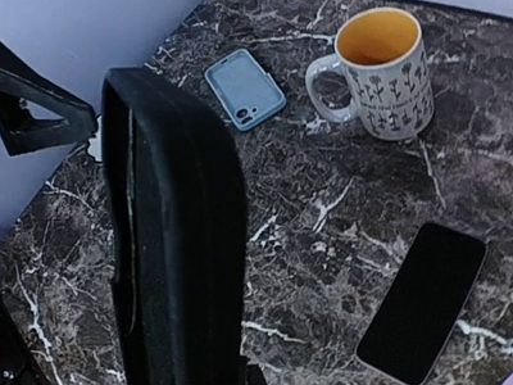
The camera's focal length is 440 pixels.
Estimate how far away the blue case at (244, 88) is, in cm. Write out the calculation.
Real size ≈ 7.8 cm
Edges: (222, 103), (268, 73)
Size in pixels = √((268 − 222)² + (103 − 73)²) = 55 px
Depth = focal length × real size ÷ size in pixels = 440 × 7.8 ÷ 55 = 62.4 cm
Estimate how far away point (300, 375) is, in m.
0.36
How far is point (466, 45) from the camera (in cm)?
47.6
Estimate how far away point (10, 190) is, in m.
0.74
